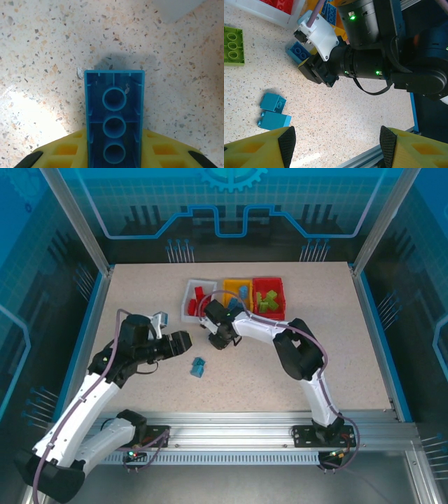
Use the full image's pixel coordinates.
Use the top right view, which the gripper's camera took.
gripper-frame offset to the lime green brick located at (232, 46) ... left: 18 cm / up: 2 cm / forward: 17 cm
